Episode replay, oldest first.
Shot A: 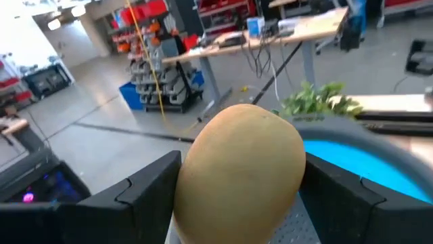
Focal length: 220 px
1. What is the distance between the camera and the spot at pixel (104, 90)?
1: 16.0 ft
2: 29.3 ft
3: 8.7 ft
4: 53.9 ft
1
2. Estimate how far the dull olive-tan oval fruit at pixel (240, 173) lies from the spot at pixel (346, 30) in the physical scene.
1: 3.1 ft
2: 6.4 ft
2
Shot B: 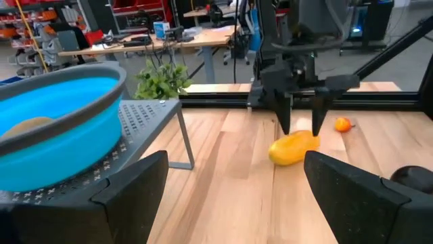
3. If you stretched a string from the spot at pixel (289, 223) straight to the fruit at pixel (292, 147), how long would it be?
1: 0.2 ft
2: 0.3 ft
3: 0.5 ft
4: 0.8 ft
3
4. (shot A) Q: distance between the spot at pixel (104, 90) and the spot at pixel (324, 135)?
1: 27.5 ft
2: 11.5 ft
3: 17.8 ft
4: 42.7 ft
3
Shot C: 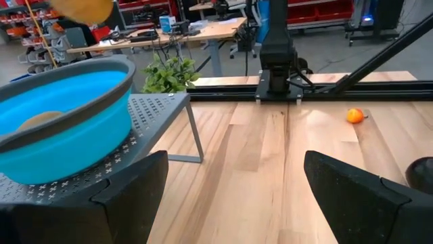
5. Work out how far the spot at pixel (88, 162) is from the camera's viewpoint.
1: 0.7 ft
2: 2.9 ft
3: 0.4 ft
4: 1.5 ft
1
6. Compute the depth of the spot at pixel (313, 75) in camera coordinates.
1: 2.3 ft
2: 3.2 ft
1
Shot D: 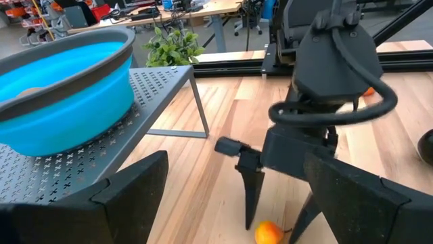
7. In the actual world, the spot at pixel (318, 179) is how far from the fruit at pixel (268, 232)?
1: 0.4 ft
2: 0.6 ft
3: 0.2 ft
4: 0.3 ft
2
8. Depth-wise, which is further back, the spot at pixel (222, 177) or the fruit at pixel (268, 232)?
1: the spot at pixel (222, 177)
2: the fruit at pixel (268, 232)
1
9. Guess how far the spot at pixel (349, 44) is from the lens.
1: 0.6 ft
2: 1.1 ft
1
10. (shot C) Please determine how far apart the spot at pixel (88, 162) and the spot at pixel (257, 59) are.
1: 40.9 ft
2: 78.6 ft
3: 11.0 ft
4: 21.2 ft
3
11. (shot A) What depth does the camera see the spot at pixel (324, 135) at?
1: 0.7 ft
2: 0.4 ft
1
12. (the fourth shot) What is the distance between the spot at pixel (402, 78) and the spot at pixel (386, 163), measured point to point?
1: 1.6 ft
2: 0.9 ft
2
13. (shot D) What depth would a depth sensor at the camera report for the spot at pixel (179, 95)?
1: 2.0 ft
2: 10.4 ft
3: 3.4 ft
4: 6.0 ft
1
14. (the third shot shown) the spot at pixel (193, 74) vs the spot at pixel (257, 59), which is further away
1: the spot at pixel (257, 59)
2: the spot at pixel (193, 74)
1
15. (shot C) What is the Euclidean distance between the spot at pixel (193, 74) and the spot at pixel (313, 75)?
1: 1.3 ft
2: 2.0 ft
1
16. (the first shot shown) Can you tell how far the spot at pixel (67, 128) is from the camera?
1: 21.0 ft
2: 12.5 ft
2
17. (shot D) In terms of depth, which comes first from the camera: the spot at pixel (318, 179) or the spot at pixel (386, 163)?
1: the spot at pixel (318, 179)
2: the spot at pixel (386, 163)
1
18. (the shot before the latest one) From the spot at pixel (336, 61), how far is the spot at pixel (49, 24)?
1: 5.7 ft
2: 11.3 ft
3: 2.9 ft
2
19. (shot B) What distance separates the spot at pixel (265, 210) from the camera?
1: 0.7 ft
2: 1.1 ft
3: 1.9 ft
2
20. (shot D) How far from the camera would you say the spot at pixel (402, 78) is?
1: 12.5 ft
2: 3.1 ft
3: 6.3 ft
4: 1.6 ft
4
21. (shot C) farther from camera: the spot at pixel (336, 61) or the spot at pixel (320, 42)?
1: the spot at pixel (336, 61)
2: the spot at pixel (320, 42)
2
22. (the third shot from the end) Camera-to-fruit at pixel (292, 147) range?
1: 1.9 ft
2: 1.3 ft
2
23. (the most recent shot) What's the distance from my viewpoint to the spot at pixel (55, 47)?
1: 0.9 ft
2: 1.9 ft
1
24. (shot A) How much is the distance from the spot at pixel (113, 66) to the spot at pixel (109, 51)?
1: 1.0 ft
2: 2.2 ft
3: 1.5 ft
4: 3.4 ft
3
